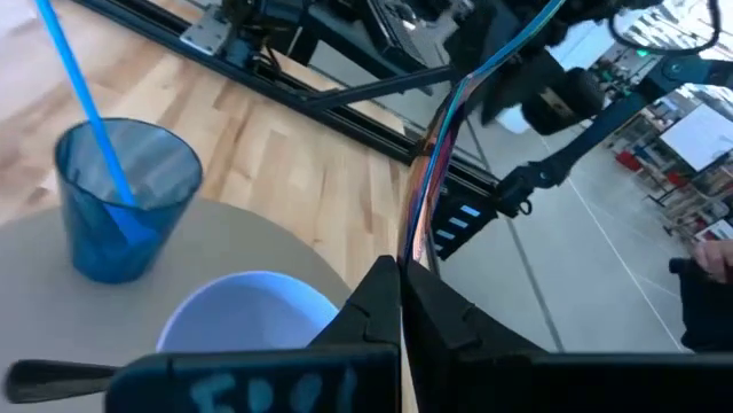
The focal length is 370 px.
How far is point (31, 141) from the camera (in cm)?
34.6
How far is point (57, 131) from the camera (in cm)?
36.7
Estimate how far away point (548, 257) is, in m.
2.70
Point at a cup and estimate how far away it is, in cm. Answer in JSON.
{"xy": [118, 233], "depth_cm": 25.2}
